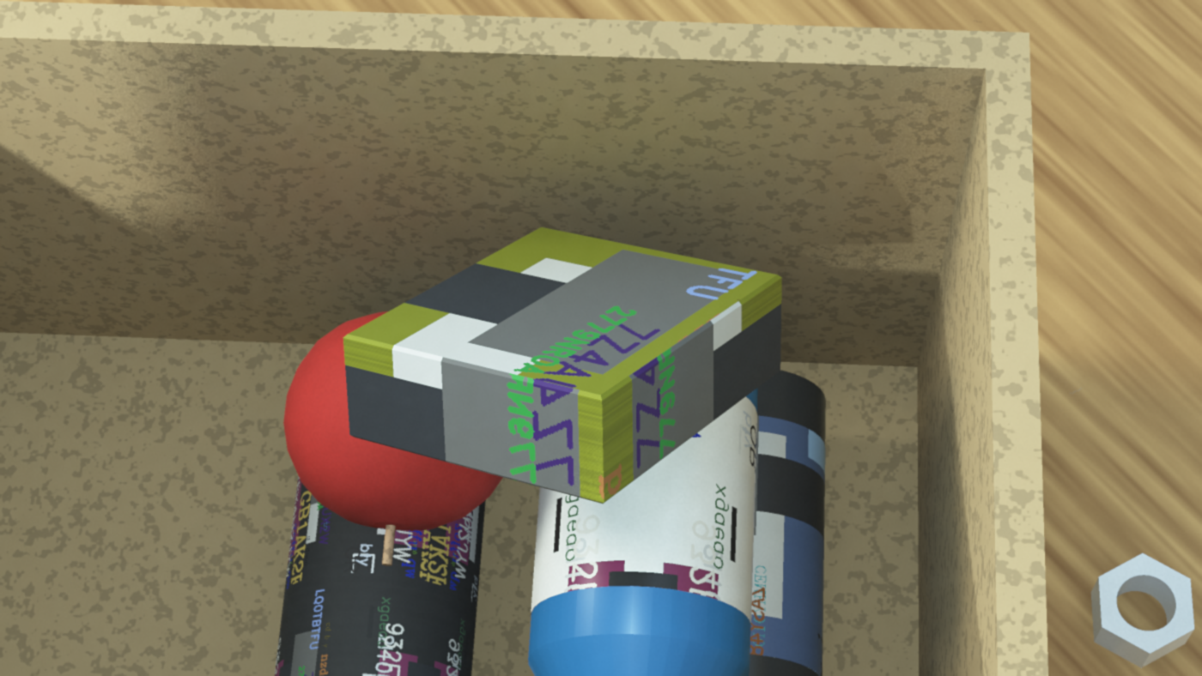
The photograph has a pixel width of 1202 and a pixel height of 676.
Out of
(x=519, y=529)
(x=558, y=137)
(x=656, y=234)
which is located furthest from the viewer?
(x=519, y=529)

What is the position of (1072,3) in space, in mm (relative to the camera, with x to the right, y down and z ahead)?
(153, -109, 755)

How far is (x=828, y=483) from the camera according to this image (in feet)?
2.236

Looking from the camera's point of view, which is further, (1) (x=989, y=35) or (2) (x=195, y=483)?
(2) (x=195, y=483)

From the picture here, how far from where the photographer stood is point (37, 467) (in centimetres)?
69.0

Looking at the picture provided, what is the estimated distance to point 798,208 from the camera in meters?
0.612

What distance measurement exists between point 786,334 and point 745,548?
0.355 feet

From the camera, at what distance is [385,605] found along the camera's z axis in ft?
2.012

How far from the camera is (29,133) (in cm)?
59.8

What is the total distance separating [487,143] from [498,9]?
0.586 ft

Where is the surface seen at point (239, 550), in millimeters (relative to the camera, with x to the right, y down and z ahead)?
(-105, 62, 677)

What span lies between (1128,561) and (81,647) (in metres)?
0.299

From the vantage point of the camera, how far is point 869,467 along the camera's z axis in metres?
0.683

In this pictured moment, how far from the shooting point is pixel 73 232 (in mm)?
648

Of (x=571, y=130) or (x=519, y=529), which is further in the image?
(x=519, y=529)

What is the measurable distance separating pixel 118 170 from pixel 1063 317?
28.6cm

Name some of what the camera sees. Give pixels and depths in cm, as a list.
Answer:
- box [564,361]: 52.0 cm

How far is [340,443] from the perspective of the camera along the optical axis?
1.892 ft
